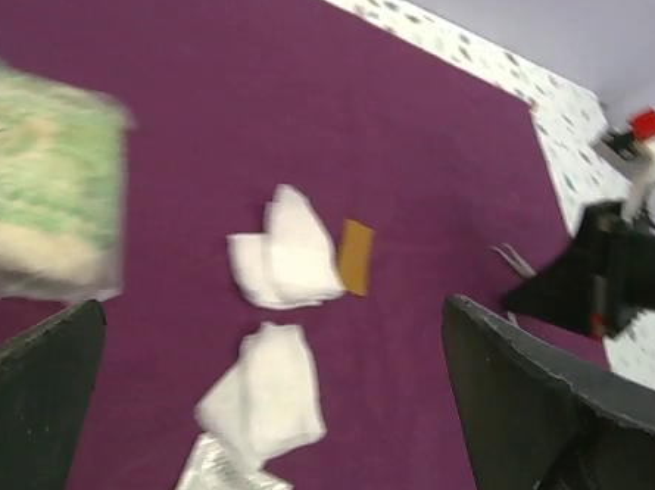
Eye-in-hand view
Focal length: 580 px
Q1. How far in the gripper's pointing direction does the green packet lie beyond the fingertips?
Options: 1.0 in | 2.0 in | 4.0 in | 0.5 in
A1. 4.0 in

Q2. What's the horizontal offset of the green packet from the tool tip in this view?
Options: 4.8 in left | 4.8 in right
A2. 4.8 in left

